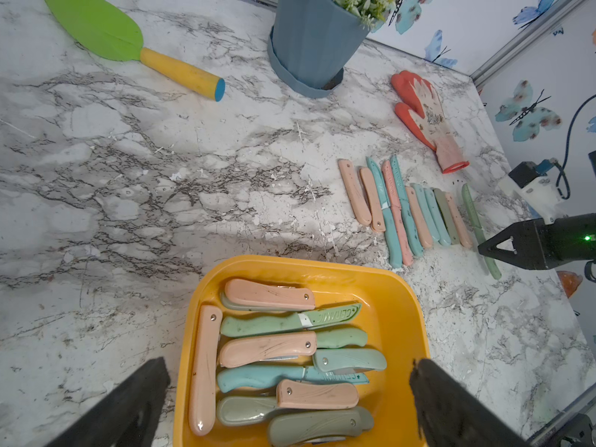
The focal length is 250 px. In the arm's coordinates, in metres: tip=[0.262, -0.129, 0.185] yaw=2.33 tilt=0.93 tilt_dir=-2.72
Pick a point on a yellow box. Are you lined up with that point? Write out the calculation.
Yellow box: pixel (396, 306)
Going straight down, the gripper lands at: (216, 351)
Gap right in the image ≈ 0.190 m
Gap up in the image ≈ 0.042 m
Image right, in the arm's axes = (cos(yaw), sin(yaw)) = (cos(2.33), sin(2.33)) = (-0.688, 0.725)
Image up, in the arm's axes = (-sin(yaw), cos(yaw)) = (-0.725, -0.688)
Move = gap right × image right + gap up × image up = 0.190 × (-0.688, 0.725) + 0.042 × (-0.725, -0.688) = (-0.161, 0.109) m
Goal = tip + move = (0.262, -0.129) + (-0.161, 0.109) = (0.101, -0.020) m
Distance to move = √((-0.161)² + 0.109²) = 0.194 m
Lined up (within 0.02 m)? 0.194 ≥ 0.02, so no
